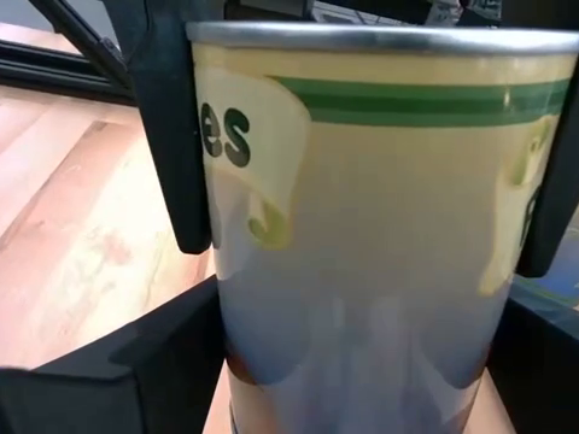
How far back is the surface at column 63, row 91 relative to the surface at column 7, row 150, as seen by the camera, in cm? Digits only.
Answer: 8.8
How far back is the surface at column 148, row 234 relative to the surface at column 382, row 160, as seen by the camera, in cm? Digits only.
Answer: 25.1
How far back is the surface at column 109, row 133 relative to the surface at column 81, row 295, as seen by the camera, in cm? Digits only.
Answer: 15.1
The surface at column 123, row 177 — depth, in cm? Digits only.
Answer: 35.1
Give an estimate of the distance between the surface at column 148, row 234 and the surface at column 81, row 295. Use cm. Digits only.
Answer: 6.7
